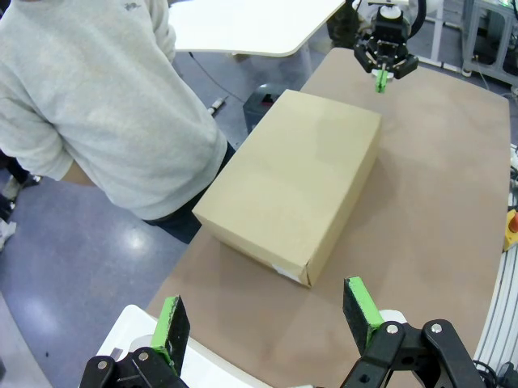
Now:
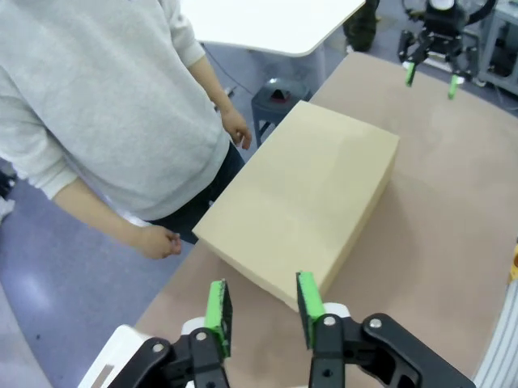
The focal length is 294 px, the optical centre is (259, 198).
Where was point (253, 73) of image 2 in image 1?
[243, 81]
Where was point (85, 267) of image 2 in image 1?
[90, 282]
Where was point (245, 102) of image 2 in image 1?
[237, 111]
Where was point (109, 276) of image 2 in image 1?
[115, 289]
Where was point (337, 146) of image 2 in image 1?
[322, 126]
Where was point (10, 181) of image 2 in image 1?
[11, 204]
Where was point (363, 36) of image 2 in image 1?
[347, 38]
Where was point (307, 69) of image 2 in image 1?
[296, 74]
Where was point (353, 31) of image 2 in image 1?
[337, 34]
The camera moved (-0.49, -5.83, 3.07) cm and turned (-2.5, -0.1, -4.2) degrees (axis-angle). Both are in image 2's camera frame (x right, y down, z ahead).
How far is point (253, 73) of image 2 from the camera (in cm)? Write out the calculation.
In image 1: (243, 81)
Lens distortion: too large to triangulate
Depth ~ 226.9 cm
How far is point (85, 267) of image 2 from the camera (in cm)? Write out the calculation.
In image 1: (90, 282)
Lens distortion: too large to triangulate
Depth ~ 170.5 cm
